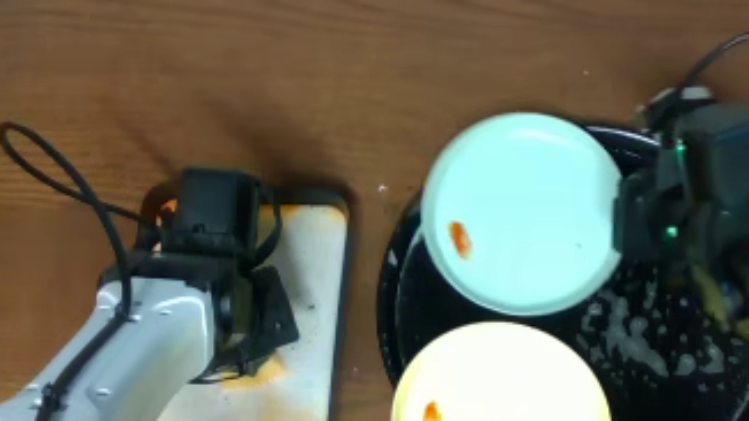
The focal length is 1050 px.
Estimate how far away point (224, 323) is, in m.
0.66
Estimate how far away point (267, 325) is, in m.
0.83
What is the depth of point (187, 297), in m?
0.62
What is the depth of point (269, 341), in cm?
83.2
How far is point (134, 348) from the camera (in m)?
0.56
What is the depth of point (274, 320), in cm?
83.5
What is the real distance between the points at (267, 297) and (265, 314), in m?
0.01
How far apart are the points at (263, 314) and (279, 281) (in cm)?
2.9
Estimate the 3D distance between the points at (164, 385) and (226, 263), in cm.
11.1
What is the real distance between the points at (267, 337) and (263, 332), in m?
0.005
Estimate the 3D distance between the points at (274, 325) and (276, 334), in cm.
0.8
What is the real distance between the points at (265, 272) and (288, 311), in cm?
3.7
